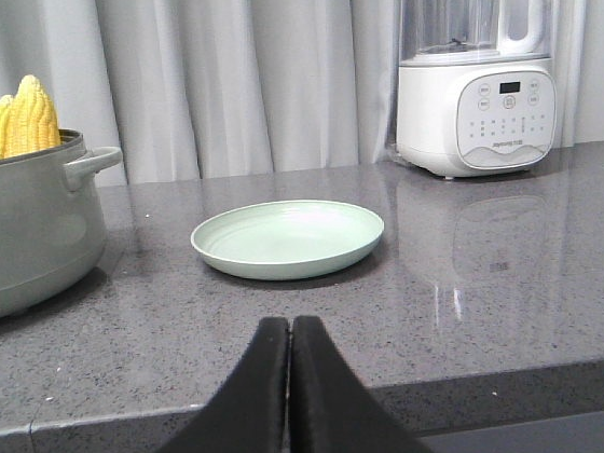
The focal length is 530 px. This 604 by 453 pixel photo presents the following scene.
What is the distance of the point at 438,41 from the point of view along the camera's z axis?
863mm

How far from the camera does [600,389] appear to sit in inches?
14.53

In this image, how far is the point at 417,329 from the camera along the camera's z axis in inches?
16.03

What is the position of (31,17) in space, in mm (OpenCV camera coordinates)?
(-426, -330, 841)

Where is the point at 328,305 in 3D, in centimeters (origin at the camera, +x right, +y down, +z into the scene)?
(2.2, 6.7, 45.0)

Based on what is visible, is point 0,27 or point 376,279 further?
point 0,27

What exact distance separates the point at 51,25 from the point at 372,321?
28.52 inches

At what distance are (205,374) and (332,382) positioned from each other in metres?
0.295

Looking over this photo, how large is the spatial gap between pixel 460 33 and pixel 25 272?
710 millimetres

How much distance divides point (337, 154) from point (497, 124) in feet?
0.971

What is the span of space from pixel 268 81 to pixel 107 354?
628 mm

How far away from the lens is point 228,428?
7.4 cm

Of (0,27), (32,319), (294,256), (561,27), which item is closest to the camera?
(32,319)

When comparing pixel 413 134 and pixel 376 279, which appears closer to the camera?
pixel 376 279

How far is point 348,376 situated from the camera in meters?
0.091

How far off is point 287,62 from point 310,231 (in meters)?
0.422

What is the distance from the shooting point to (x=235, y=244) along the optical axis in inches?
22.82

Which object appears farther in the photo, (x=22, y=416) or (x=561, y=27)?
(x=561, y=27)

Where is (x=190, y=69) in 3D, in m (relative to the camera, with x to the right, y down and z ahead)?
(-0.186, -0.262, 0.891)

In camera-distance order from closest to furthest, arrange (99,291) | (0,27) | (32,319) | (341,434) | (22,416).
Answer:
1. (341,434)
2. (22,416)
3. (32,319)
4. (99,291)
5. (0,27)

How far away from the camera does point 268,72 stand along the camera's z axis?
35.88 inches

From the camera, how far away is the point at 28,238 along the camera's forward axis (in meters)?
0.432

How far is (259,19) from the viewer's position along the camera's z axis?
885mm
